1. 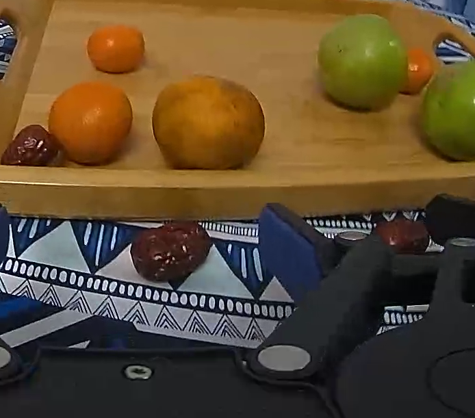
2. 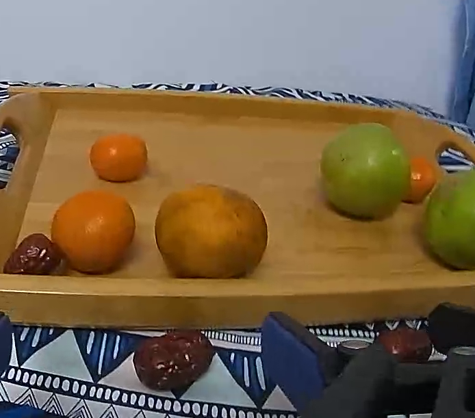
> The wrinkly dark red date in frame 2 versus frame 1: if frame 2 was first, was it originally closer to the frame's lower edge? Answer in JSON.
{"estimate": "yes"}
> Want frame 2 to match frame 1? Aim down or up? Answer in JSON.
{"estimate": "down"}
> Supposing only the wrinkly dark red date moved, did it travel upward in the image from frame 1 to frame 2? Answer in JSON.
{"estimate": "no"}
